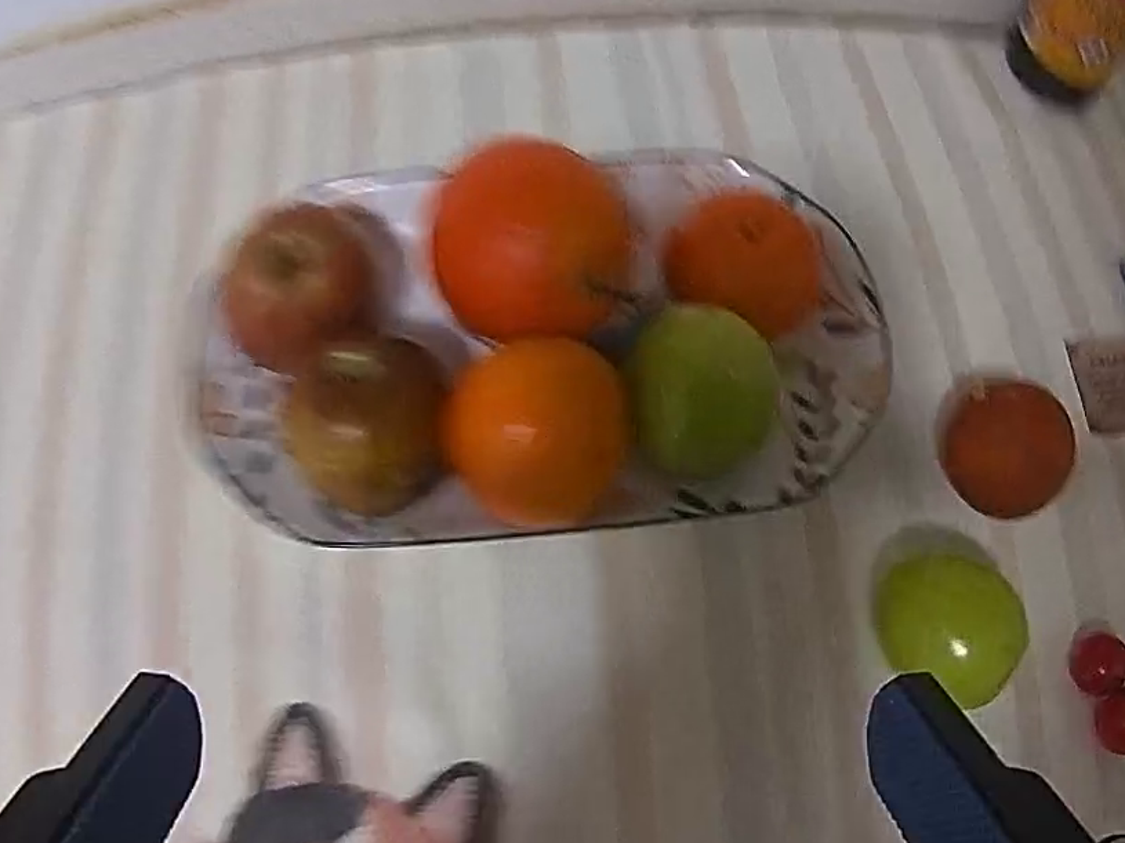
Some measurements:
the way the patterned fruit bowl near (834, 366) has to move sideways to be horizontally centred in the shot: left.
The patterned fruit bowl near (834, 366) reaches the green apple near (703, 378) after moving, by the camera's directions, 65 millimetres to the left, 9 millimetres down and 48 millimetres back.
